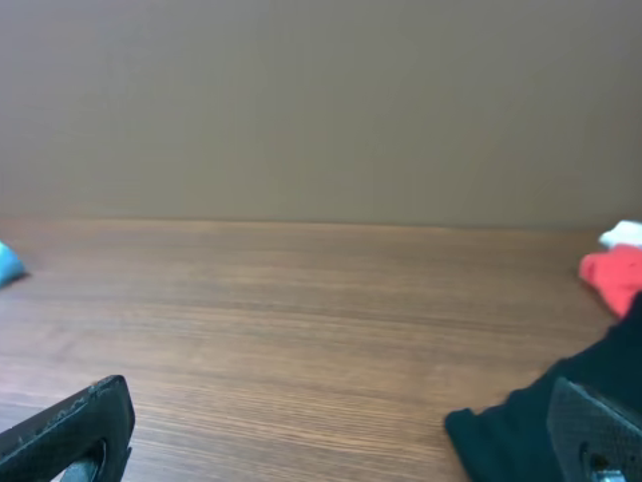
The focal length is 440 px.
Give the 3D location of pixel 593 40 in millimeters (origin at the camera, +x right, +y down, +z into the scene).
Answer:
(306, -225, 463)

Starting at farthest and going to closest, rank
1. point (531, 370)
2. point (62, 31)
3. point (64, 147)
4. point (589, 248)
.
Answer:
point (64, 147)
point (62, 31)
point (589, 248)
point (531, 370)

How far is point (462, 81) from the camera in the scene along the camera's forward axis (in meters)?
0.518

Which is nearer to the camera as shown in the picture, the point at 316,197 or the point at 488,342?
the point at 488,342

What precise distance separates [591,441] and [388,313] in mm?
360

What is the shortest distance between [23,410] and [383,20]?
1.737 ft

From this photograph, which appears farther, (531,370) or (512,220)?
(512,220)

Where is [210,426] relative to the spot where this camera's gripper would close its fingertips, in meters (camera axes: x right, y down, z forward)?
(-0.088, 0.104, 0.236)

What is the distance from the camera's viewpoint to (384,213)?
62.8cm

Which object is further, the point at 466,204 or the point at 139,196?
the point at 139,196

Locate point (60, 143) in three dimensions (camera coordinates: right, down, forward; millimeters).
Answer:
(-412, -154, 716)

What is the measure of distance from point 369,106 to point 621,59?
0.294 metres

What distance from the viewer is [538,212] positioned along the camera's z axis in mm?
568

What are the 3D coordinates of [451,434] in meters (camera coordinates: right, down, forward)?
(0.089, 0.132, 0.289)

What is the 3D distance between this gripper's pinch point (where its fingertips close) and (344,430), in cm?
24.1

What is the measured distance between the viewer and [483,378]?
0.342 metres

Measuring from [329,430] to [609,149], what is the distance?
47.3 centimetres

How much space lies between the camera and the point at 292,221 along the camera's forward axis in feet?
2.203

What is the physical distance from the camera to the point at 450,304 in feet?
1.437

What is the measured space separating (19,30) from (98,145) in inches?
7.07

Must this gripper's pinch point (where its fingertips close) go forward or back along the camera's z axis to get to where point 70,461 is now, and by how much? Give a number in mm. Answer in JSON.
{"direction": "back", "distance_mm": 18}

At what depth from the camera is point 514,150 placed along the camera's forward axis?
540 millimetres

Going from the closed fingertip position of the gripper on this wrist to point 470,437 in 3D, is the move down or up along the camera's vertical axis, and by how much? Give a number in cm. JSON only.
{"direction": "down", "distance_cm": 9.5}

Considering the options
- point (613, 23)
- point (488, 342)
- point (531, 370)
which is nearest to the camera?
point (531, 370)

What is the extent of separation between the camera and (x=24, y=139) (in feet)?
2.397

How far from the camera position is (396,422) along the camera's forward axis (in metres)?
0.314

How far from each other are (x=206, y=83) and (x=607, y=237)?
1.838 ft
